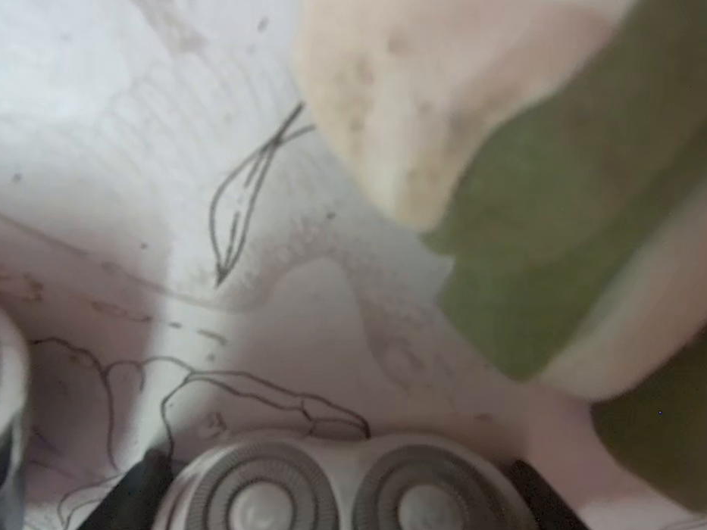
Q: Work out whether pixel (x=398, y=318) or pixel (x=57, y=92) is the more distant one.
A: Pixel (x=398, y=318)
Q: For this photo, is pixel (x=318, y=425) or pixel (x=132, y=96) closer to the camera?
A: Pixel (x=132, y=96)
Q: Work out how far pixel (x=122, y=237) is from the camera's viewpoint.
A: About 6.9 centimeters
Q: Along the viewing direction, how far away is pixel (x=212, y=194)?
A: About 6.6 centimeters
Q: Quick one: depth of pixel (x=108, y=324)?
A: About 7.9 centimeters
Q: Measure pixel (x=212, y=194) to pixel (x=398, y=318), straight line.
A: About 3.2 centimeters
